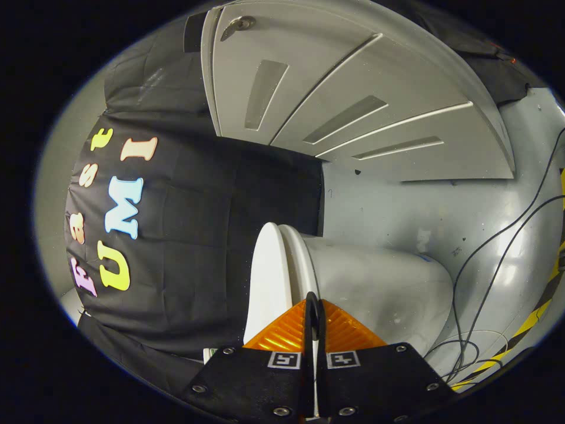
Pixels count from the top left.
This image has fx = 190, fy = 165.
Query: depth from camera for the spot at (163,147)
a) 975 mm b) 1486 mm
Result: a)
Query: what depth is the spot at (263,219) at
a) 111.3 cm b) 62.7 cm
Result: a)
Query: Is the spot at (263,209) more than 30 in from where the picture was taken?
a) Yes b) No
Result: a)
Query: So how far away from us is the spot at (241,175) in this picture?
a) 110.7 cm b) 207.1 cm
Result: a)
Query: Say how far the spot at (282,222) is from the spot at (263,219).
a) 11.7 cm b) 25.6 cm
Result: a)
